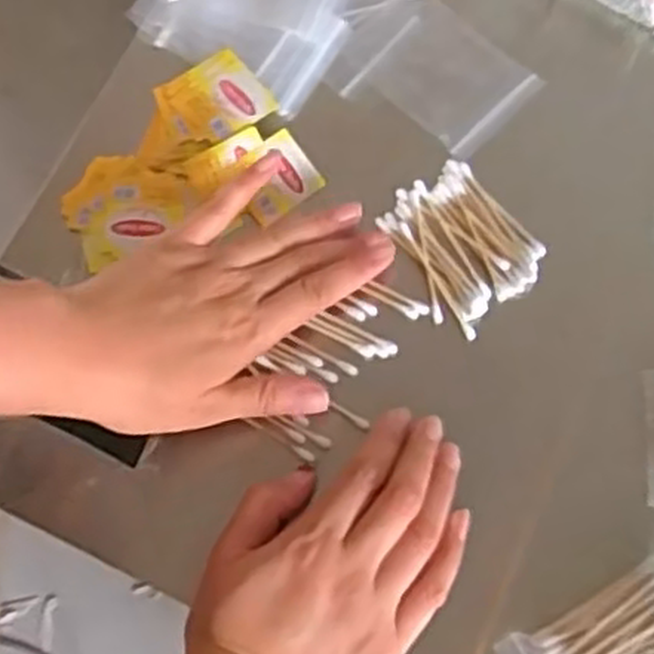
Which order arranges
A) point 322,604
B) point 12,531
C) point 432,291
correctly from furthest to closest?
point 12,531 → point 432,291 → point 322,604

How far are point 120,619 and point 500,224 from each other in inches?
23.43

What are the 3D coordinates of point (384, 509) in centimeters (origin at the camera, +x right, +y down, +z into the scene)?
(2.6, 8.2, 42.0)

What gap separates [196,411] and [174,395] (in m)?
0.015

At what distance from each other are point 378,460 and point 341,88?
8.39 inches

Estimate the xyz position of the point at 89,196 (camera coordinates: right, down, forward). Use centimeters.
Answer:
(-13.1, -7.2, 50.4)

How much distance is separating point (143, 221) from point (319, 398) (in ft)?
0.485

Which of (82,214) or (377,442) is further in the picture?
(82,214)

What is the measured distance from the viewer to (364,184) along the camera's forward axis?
0.492 metres

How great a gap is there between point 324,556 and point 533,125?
0.861ft

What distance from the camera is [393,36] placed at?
51.6 centimetres

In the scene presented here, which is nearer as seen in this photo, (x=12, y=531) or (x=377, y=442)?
(x=377, y=442)

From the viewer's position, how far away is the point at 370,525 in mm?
419

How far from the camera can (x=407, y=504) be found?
0.421m

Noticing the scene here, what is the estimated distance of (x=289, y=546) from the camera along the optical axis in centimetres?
41.8

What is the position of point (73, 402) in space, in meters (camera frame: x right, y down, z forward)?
(-0.109, 0.032, 0.398)

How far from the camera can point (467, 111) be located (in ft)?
1.636

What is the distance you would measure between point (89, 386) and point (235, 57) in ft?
0.713

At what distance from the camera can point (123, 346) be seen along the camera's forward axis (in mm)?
401

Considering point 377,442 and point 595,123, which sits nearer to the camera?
point 377,442

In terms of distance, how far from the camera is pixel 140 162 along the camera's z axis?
0.504 metres

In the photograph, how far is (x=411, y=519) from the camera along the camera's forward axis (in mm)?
420

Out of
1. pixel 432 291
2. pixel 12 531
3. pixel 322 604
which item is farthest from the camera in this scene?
pixel 12 531
